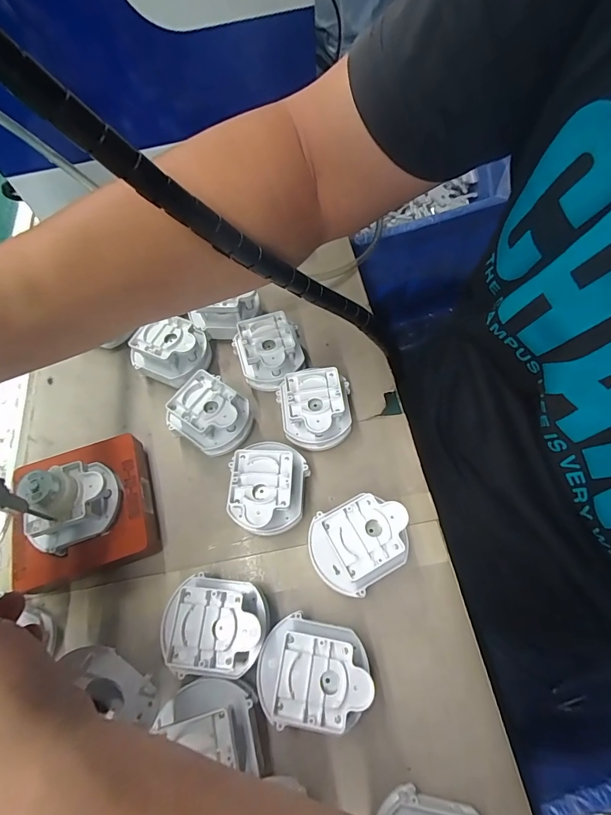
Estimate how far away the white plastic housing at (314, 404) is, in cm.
33.4
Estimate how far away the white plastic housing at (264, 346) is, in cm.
36.4
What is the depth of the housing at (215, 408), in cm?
33.8
